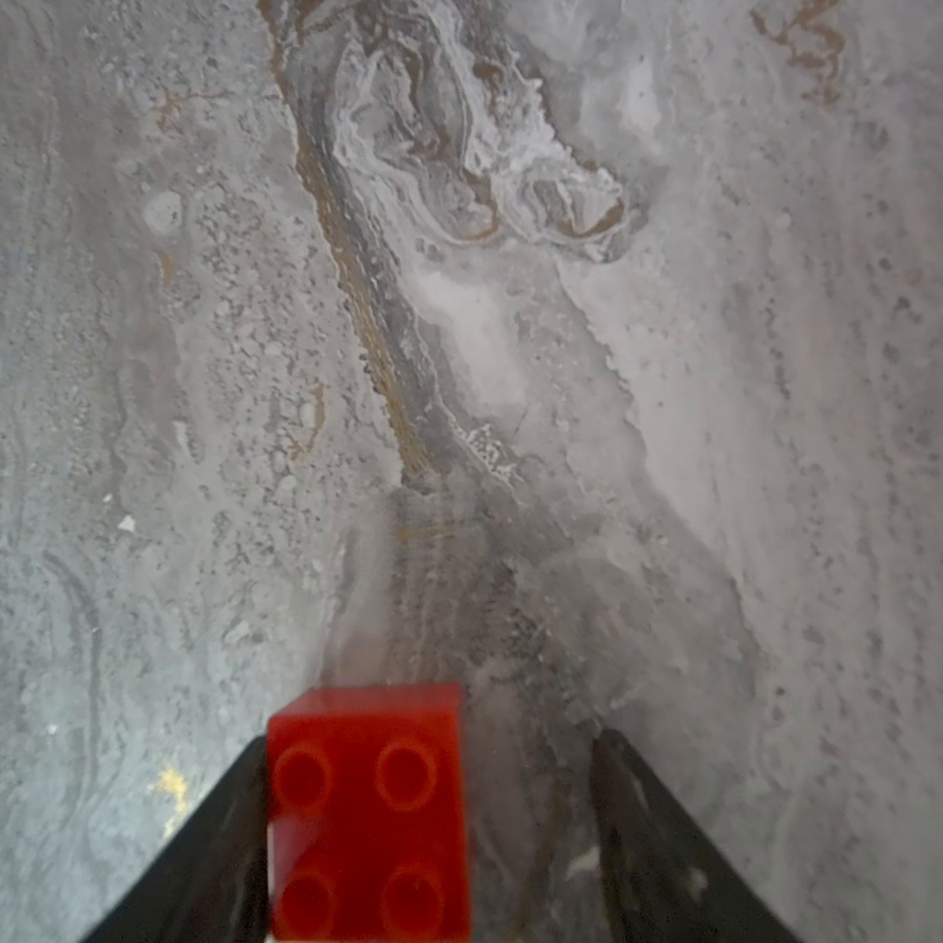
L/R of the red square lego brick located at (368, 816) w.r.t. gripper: left
